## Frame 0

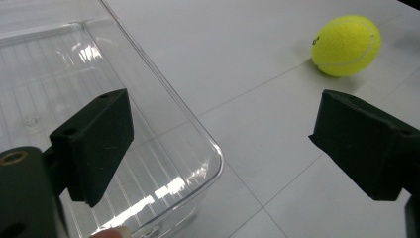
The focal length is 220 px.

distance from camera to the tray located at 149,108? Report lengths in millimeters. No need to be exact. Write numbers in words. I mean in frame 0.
one hundred ninety millimetres

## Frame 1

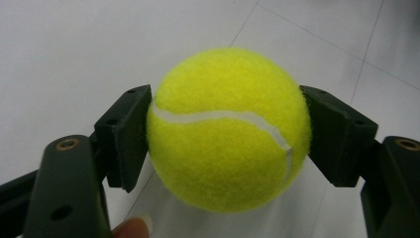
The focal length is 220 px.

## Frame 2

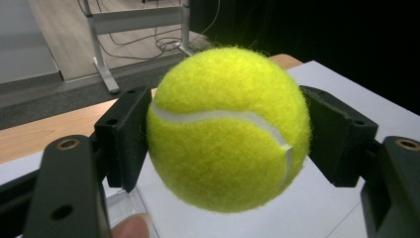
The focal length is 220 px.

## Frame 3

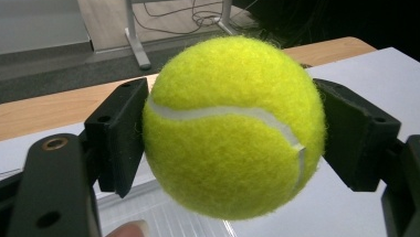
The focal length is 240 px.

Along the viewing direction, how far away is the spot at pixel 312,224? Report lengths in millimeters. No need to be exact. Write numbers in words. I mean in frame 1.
one hundred nineteen millimetres

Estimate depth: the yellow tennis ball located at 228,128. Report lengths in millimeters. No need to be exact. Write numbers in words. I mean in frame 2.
seventy-five millimetres

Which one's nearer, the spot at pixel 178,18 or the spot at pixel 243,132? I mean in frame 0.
the spot at pixel 243,132

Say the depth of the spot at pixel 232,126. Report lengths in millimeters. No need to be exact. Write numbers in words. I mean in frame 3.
seventy-four millimetres

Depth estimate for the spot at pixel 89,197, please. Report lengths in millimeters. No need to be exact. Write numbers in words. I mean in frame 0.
sixty-nine millimetres

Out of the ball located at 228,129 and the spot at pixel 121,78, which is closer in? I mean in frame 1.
the ball located at 228,129

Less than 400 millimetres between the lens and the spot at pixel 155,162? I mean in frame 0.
yes

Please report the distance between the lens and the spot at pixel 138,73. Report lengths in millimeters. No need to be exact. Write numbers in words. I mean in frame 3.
one thousand five hundred twenty-nine millimetres

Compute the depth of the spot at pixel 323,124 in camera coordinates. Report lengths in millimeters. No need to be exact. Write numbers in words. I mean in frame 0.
eighty-nine millimetres

